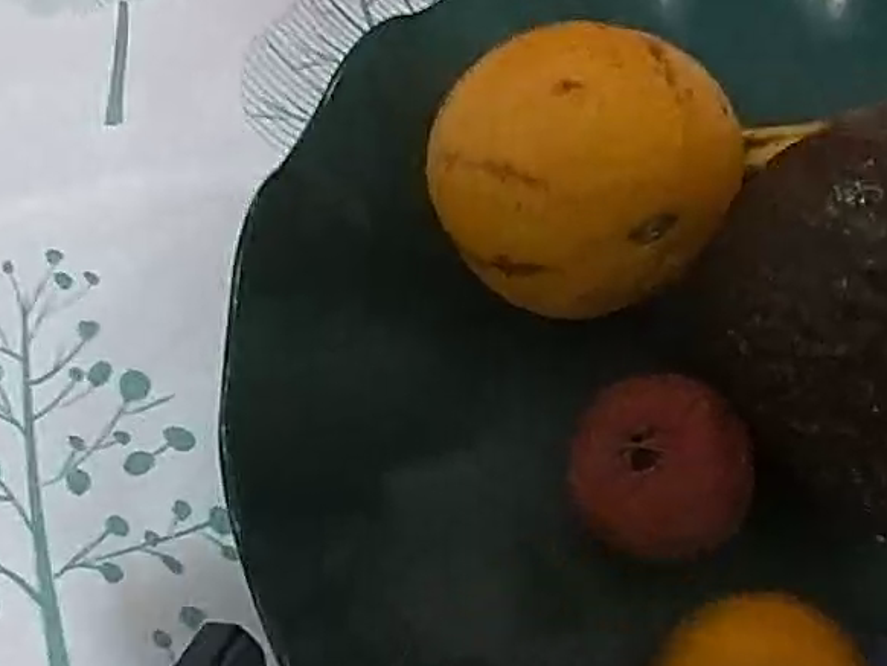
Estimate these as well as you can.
Prompt: Which side of the small red fruit near 662,462 is the dark rough avocado not on, right or left?
(a) right
(b) left
Response: b

Prompt: If this photo were turned upside down, which would then appear lower in it: the dark rough avocado or the yellow fruit near 579,166?
(a) the yellow fruit
(b) the dark rough avocado
Response: a

Prompt: Counting pixel columns from the left edge, does the dark rough avocado sit in a higher-numbered column than the yellow fruit near 579,166?
(a) no
(b) yes
Response: b

Prompt: With y measured upward from the image's bottom edge, which of the dark rough avocado or the small red fruit near 662,462 comes first when sorting by y ascending?
(a) the small red fruit
(b) the dark rough avocado
Response: a

